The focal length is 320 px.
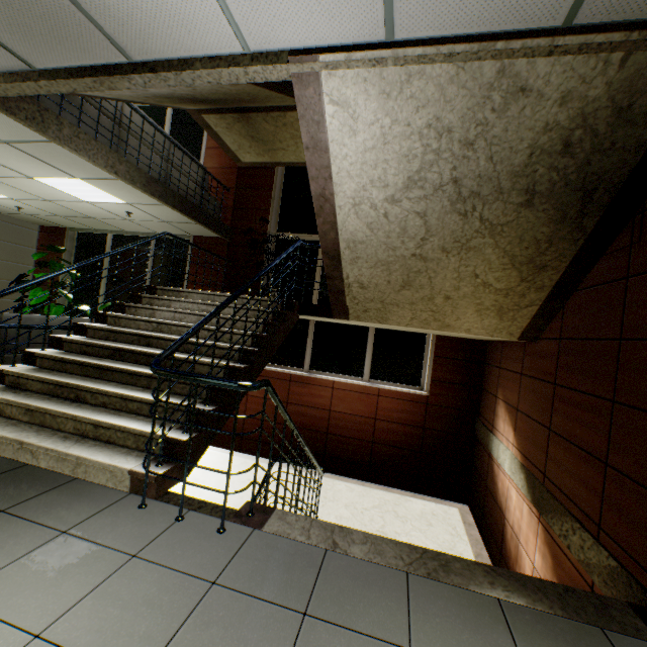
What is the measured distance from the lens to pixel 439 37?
2.04m

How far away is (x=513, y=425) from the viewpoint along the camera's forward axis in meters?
4.61

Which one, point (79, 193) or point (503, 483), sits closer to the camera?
point (503, 483)

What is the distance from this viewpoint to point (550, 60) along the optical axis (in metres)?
1.98

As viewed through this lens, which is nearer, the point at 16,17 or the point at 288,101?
the point at 16,17

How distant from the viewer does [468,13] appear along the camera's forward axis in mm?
1857

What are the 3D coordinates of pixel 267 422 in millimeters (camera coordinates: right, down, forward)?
(-1296, 2277, 7473)

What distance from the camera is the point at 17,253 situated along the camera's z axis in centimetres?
880

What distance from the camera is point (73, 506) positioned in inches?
85.3

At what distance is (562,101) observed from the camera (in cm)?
213

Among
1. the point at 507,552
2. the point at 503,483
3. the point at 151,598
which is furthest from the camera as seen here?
the point at 503,483

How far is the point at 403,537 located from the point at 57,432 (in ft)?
16.2

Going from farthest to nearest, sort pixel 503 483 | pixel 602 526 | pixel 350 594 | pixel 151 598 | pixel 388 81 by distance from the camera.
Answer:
pixel 503 483 > pixel 602 526 > pixel 388 81 > pixel 350 594 > pixel 151 598

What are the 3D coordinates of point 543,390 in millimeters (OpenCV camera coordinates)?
(2590, 792, 3811)

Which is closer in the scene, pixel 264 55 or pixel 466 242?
pixel 264 55

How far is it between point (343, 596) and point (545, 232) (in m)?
3.19

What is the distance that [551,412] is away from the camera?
356cm

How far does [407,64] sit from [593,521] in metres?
3.76

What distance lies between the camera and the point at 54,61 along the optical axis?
265cm

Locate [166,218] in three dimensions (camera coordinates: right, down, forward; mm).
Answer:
(-3354, -2232, 6902)

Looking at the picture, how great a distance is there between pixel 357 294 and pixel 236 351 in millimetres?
1691

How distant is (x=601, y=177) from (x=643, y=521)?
2.44 metres

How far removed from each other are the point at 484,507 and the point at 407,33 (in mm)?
6319
